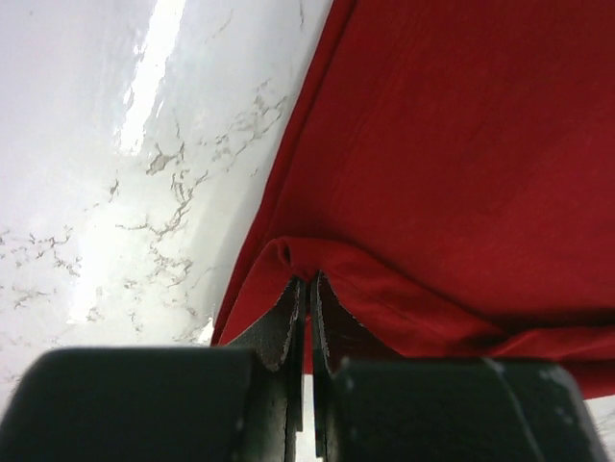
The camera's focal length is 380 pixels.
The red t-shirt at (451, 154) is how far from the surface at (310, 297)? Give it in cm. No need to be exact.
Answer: 8cm
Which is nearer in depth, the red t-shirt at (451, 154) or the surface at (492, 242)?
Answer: The red t-shirt at (451, 154)
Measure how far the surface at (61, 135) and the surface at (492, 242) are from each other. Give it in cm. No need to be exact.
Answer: 19cm
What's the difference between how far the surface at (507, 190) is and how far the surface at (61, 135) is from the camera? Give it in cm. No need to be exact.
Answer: 3cm
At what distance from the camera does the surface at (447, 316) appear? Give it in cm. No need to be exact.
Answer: 21cm
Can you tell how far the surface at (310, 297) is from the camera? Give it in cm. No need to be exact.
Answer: 12cm
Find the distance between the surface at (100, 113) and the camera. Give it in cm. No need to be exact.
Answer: 13cm
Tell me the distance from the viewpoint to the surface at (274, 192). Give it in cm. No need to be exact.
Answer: 16cm
